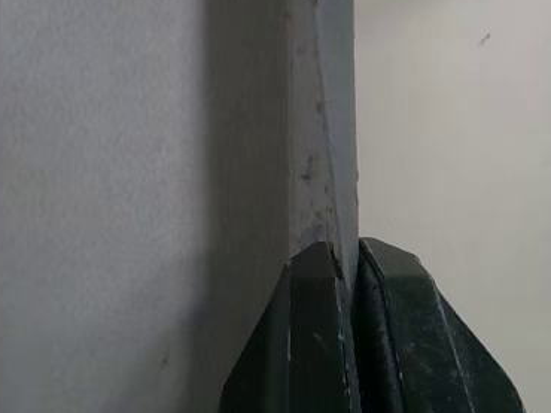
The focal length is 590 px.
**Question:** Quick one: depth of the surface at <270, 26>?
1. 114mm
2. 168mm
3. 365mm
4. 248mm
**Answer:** 1. 114mm

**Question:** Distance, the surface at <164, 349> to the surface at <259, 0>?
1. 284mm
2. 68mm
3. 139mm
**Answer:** 2. 68mm

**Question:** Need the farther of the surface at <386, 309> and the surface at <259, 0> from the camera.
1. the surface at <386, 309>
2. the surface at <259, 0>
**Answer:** 2. the surface at <259, 0>

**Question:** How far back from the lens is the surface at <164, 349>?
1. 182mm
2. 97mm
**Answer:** 2. 97mm

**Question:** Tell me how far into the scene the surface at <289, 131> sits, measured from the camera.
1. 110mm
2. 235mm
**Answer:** 1. 110mm

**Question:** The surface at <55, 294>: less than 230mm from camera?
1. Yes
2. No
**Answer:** 1. Yes

